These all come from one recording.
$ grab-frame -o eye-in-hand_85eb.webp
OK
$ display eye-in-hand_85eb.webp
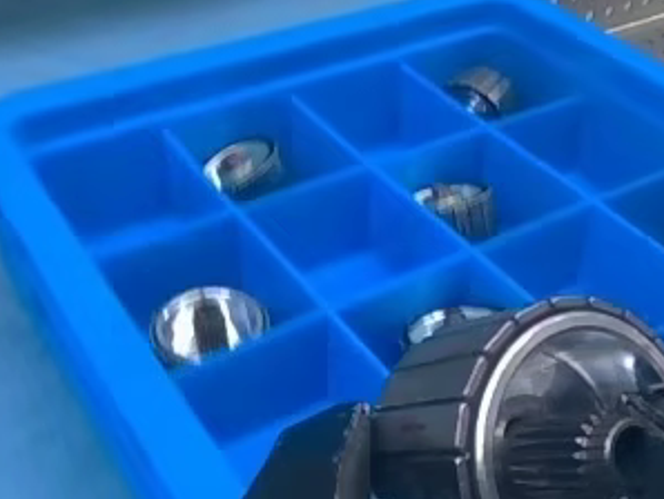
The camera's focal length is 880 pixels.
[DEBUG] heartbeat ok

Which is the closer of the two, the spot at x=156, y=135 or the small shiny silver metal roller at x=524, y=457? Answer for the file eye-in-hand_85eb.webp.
The small shiny silver metal roller at x=524, y=457.
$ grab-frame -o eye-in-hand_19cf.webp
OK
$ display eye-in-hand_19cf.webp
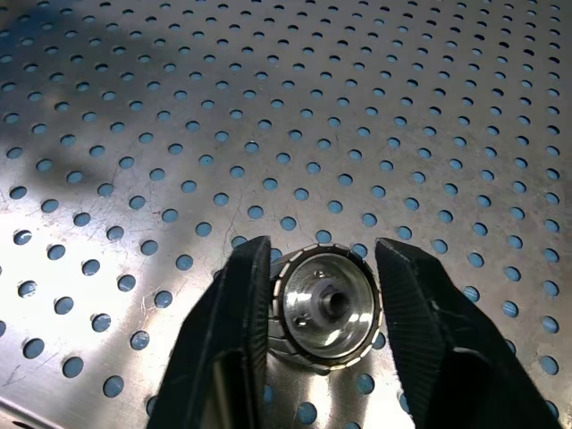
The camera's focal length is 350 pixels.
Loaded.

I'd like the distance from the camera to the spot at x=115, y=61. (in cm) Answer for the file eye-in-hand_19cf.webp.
Approx. 18.5cm.
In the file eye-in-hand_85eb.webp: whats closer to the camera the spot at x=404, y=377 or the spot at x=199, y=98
The spot at x=404, y=377.
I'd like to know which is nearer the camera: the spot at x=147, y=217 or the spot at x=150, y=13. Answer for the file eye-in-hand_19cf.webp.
The spot at x=147, y=217.
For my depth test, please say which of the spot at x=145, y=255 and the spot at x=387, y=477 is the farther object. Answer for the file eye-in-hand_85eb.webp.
The spot at x=145, y=255.
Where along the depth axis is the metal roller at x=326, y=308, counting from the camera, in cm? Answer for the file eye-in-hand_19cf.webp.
Approx. 10.5cm.
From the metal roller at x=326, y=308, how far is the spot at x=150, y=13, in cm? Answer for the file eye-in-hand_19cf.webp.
Approx. 19.9cm.
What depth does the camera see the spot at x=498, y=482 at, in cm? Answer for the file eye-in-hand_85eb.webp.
Approx. 9.1cm.
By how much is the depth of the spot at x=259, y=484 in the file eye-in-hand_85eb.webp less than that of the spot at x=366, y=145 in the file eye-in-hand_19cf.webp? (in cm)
9.1cm.
